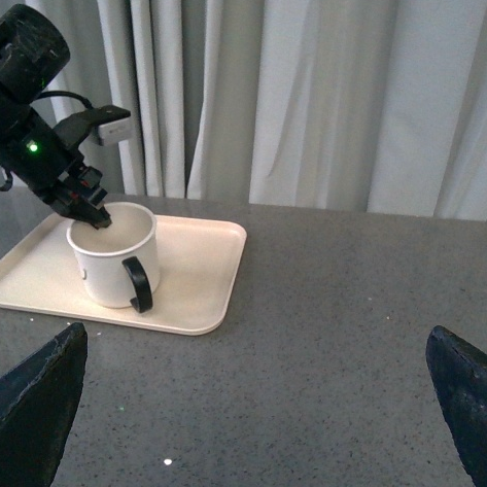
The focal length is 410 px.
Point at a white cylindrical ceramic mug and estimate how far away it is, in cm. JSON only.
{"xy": [116, 255], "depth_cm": 42.1}
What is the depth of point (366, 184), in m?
0.66
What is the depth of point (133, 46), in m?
0.59
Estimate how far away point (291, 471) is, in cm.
31.2
